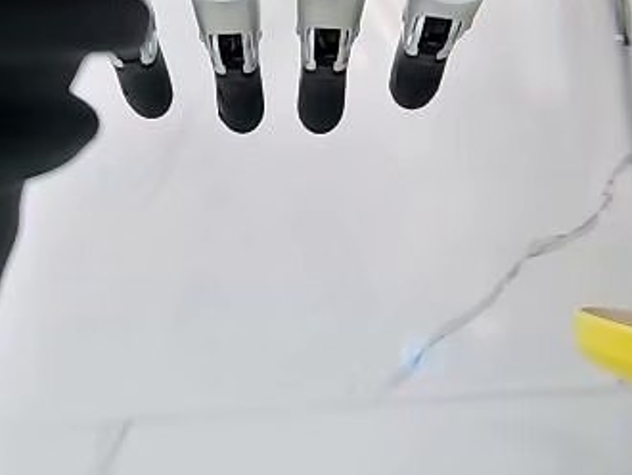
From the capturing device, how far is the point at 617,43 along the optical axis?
69.0 centimetres

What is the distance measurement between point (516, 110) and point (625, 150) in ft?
0.40

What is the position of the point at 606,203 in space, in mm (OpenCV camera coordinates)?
(317, -37, 693)

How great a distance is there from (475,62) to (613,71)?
147 millimetres

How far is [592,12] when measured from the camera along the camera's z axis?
69.9 centimetres

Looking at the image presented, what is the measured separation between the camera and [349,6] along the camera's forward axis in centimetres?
15.1

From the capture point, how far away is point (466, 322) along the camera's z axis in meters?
0.72

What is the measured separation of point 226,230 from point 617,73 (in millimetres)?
486

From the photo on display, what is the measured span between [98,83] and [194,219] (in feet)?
0.82

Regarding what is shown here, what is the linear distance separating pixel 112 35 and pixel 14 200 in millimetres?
21

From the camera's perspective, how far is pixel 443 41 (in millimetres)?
164

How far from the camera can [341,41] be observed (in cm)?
16.9

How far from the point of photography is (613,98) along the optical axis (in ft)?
2.27

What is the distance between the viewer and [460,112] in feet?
2.42

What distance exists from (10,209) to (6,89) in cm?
1.4

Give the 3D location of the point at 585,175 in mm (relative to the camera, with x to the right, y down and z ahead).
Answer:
(298, -70, 699)

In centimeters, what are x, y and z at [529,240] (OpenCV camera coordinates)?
(24.2, 0.3, 71.3)

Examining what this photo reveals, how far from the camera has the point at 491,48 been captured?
732mm
